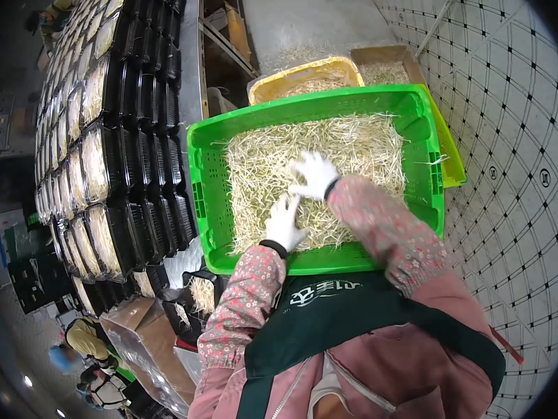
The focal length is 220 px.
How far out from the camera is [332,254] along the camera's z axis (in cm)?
53.9

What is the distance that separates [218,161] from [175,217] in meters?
0.207

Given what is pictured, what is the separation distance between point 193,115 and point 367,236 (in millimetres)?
582

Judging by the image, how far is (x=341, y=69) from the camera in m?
0.660

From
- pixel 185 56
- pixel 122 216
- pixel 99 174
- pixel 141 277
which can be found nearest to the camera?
pixel 99 174

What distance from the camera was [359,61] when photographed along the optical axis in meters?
1.012

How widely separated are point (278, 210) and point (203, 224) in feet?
0.636

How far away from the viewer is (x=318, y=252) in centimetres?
56.1

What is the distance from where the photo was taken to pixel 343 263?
0.492 m

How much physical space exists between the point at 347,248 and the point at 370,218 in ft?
0.738

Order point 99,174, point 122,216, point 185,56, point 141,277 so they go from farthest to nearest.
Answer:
point 141,277 → point 185,56 → point 122,216 → point 99,174

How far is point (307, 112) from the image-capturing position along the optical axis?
50.3cm

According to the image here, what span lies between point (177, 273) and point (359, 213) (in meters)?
0.648

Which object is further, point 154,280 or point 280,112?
point 154,280

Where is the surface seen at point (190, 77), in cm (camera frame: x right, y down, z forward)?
(-28.7, -43.4, 56.2)

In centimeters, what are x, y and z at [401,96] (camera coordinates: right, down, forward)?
(28.7, -25.8, 38.6)

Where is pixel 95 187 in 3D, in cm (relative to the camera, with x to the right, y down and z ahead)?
(-41.0, -4.8, 34.9)

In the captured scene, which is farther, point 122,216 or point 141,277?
point 141,277

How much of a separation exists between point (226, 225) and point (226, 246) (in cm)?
7.0

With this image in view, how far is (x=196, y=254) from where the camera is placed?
26.04 inches

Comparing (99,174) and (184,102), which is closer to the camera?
(99,174)

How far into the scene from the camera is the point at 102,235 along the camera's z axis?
350 mm

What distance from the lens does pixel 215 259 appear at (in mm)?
548
